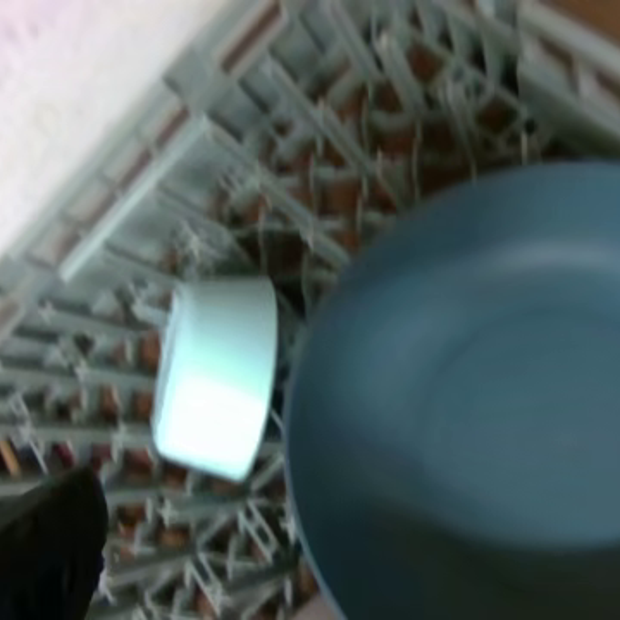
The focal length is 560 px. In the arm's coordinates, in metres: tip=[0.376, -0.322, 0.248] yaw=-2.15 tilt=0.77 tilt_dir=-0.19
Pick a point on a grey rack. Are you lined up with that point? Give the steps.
Grey rack: at (336, 105)
Where the gripper would land if it went straight down: (491, 482)
Offset right in the image ≈ -0.109 m
Offset up in the image ≈ 0.261 m
Image right, in the arm's axes = (cos(yaw), sin(yaw)) = (cos(-2.15), sin(-2.15)) = (-0.547, -0.837)
Image up, in the arm's axes = (-sin(yaw), cos(yaw)) = (0.837, -0.547)
Move = offset right × image right + offset up × image up = -0.109 × (-0.547, -0.837) + 0.261 × (0.837, -0.547) = (0.278, -0.052) m
New position = tip + move = (0.376, -0.322) + (0.278, -0.052) = (0.654, -0.374) m
Length of the move = √(0.278² + (-0.052)²) = 0.283 m
Lined up (within 0.02 m)? 0.283 ≥ 0.02, so no
